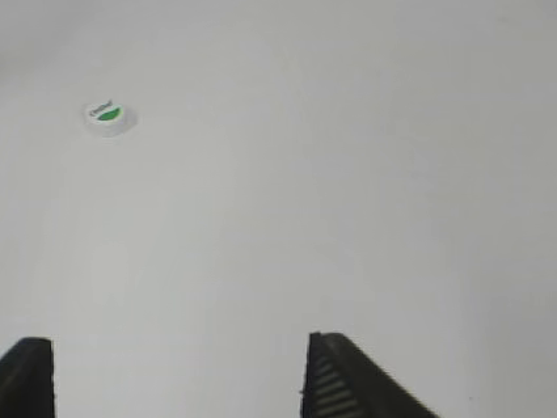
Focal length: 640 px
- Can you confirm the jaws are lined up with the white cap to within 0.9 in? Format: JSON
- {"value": false}
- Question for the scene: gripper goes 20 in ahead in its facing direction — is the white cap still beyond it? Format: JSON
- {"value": false}
